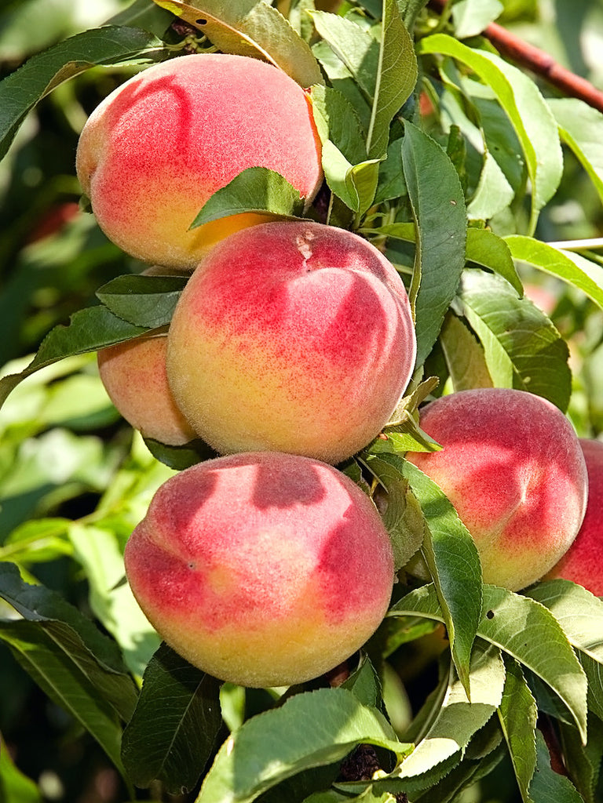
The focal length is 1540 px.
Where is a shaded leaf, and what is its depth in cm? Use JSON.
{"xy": [433, 233], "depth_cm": 48.3}
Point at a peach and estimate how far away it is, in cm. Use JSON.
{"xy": [262, 568], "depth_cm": 41.3}
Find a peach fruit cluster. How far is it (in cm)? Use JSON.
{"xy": [250, 372], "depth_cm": 43.5}
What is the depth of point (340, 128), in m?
0.476
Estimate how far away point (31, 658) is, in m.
0.551
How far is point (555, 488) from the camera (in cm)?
47.0
